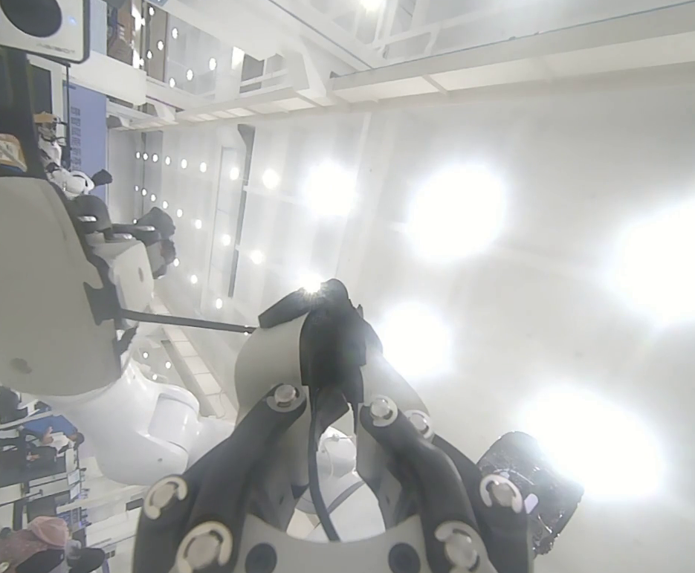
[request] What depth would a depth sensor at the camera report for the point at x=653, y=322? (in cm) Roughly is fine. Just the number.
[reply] 295
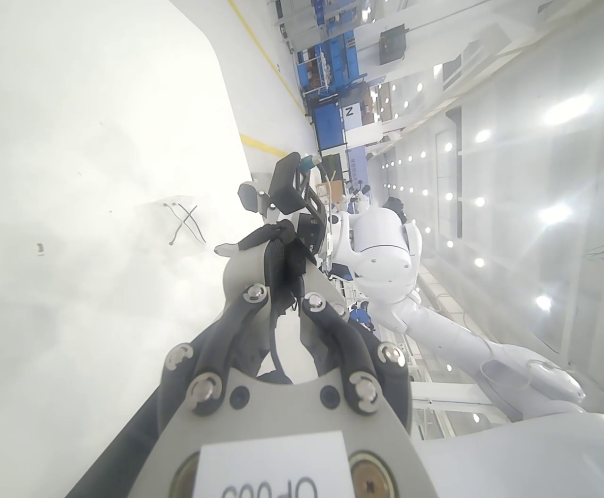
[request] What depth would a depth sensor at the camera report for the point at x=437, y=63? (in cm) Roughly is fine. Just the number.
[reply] 466
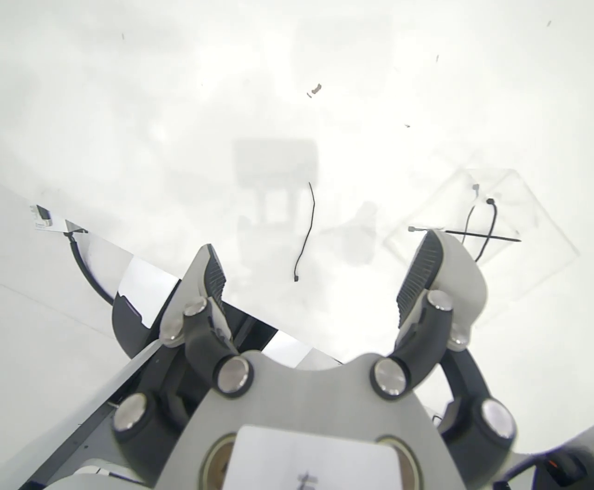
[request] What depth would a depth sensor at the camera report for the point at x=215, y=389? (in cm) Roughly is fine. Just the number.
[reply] 6
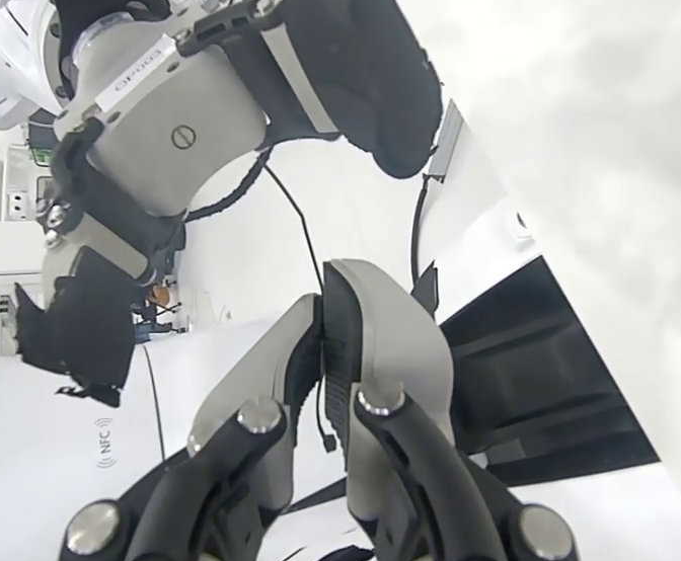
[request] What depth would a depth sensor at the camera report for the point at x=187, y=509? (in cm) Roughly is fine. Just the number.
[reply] 7
